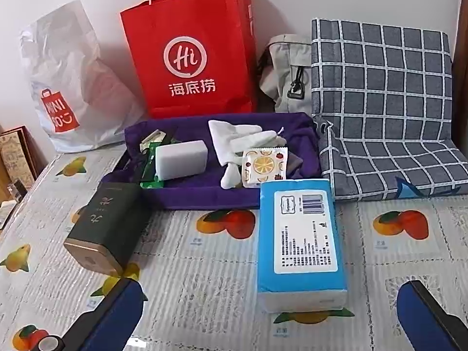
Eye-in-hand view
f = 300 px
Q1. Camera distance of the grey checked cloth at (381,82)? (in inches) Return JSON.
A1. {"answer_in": 18.3}

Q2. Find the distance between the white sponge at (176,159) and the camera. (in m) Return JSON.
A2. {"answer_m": 0.449}

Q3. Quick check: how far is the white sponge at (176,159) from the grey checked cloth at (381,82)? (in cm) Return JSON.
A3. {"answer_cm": 36.4}

